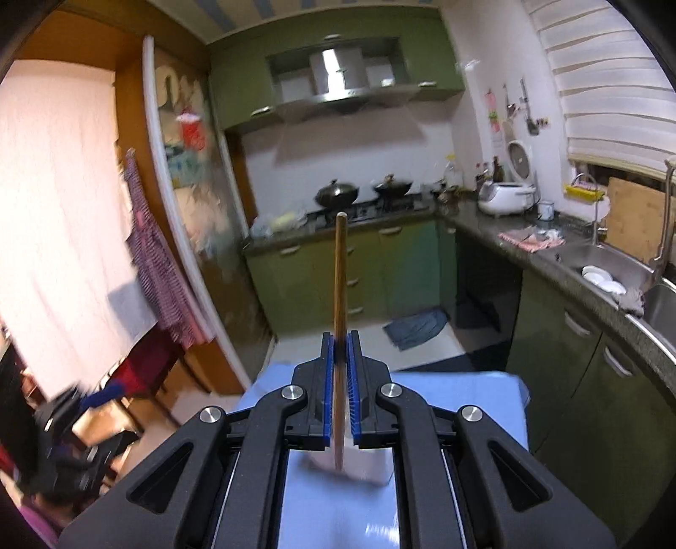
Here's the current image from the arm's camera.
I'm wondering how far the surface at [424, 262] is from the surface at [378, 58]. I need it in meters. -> That's roughly 1.740 meters.
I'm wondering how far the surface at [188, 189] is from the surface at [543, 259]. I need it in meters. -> That's roughly 1.580 meters.
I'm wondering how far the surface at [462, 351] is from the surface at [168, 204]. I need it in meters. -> That's roughly 1.815 meters.
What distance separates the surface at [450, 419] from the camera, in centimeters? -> Approximately 7.3 centimeters.
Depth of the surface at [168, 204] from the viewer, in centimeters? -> It's 93.8 centimeters away.
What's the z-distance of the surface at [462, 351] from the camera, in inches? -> Maybe 58.3 inches.
